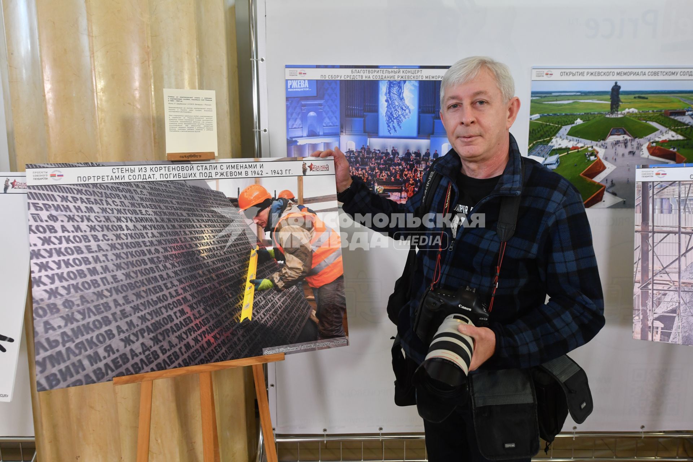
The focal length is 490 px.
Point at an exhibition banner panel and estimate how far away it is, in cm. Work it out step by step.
Position in the image: (179, 266)
Opposite edges: (33, 280), (340, 249)
Apparent size = √((340 − 33)² + (280 − 249)²) = 309 px
Physical size ≈ 75.0 cm
Depth = focal length × physical size ÷ apparent size = 490 × 75.0 ÷ 309 = 118.9 cm
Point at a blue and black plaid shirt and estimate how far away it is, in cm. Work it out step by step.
Position in the image: (524, 263)
Opposite edges: (353, 178), (603, 323)
Apparent size = √((603 − 353)² + (323 − 178)²) = 289 px
Physical size ≈ 64.5 cm
Depth = focal length × physical size ÷ apparent size = 490 × 64.5 ÷ 289 = 109.4 cm
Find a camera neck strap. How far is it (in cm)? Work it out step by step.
Position in the image: (501, 231)
Opposite edges: (432, 287), (523, 162)
Apparent size = √((523 − 432)² + (287 − 162)²) = 155 px
Physical size ≈ 34.4 cm
Depth = focal length × physical size ÷ apparent size = 490 × 34.4 ÷ 155 = 108.7 cm
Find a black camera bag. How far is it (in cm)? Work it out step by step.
Position in the image: (561, 395)
Opposite edges: (547, 452), (565, 354)
Apparent size = √((565 − 547)² + (452 − 354)²) = 100 px
Physical size ≈ 22.6 cm
Depth = focal length × physical size ÷ apparent size = 490 × 22.6 ÷ 100 = 110.7 cm
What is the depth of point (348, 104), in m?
1.660
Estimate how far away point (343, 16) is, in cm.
160.4
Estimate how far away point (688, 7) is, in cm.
161.7
